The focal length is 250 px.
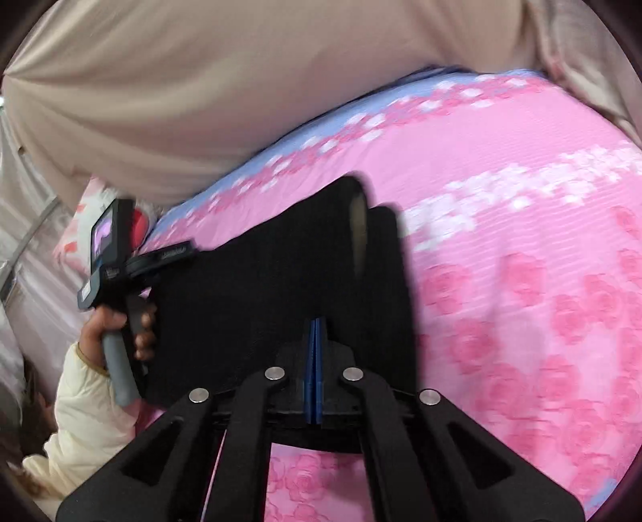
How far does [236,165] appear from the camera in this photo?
510 millimetres

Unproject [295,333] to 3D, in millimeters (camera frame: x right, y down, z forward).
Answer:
(-16, 43, 150)

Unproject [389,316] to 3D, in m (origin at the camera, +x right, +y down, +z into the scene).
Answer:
(0.037, 0.028, 0.127)

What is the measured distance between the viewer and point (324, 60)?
324mm

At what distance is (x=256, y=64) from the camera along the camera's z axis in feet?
1.059

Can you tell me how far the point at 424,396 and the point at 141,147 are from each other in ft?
2.286

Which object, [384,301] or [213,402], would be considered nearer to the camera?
[213,402]

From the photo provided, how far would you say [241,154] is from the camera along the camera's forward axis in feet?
1.611

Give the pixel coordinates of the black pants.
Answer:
(281,281)

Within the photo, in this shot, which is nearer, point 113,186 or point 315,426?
point 315,426

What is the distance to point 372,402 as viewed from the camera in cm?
6.4

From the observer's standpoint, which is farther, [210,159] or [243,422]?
[210,159]

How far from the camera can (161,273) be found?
9.09 inches

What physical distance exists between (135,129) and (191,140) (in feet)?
0.569

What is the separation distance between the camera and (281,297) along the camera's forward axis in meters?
0.169

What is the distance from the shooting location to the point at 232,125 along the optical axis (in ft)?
1.409

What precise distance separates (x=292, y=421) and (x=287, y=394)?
0.010 m

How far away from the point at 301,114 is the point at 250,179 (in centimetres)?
17.2
